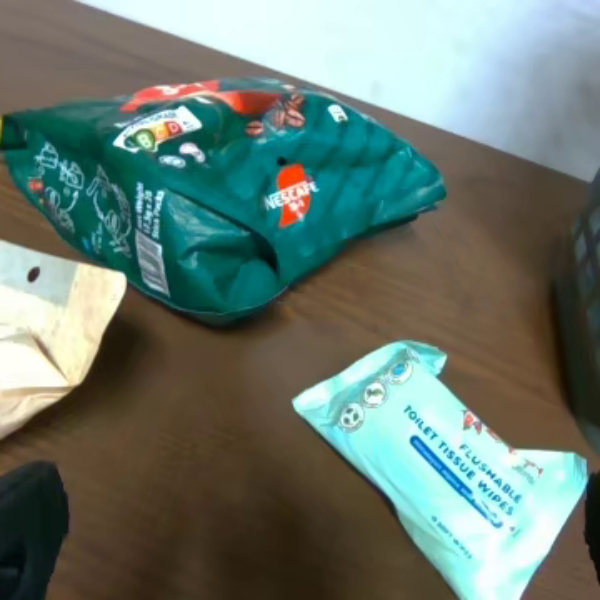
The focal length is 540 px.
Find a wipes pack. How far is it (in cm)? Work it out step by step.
Position in the image: (455, 459)
Endpoints: (368, 353), (546, 556)
Size in pixels = √((546 - 368)² + (556 - 353)²) = 270 px
Actual size ≈ 11.8 cm
Depth = focal length · actual size / size in pixels = 540 · 11.8 / 270 = 23.6 cm
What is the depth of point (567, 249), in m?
0.409
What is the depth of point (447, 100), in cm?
57.7
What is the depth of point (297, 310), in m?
0.332
